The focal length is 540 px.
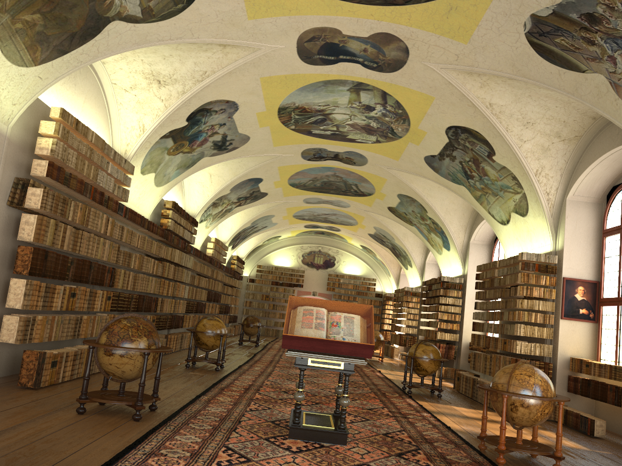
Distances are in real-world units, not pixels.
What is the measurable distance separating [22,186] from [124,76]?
394 cm

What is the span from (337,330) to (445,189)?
43.7ft

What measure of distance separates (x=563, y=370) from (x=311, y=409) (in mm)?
6509

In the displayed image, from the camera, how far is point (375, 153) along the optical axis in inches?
716

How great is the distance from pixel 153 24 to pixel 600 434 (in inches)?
450

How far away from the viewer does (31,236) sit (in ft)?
29.7

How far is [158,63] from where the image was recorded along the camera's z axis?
38.8 ft

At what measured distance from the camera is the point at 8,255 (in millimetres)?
9387

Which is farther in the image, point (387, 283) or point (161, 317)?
point (387, 283)

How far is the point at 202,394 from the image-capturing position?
10.1 m

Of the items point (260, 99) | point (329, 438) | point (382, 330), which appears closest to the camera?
point (329, 438)

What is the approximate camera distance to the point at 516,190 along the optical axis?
14155 mm

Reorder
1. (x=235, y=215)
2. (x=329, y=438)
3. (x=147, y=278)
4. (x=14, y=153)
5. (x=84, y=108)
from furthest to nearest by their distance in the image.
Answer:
(x=235, y=215) > (x=147, y=278) > (x=84, y=108) > (x=14, y=153) > (x=329, y=438)

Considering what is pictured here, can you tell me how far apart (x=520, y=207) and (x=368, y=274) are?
2440 centimetres

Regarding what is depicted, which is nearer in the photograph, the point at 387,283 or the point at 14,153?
the point at 14,153

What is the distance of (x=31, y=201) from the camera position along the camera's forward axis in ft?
29.9

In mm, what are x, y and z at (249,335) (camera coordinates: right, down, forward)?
(-2878, 4346, 25392)

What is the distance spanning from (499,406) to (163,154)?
10806 millimetres

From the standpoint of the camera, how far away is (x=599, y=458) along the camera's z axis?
8629mm

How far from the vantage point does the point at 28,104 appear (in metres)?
9.00

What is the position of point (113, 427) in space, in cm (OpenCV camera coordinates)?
(-254, 237, 694)

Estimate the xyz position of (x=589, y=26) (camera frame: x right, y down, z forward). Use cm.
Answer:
(429, -335, 830)

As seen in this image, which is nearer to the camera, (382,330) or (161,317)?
(161,317)
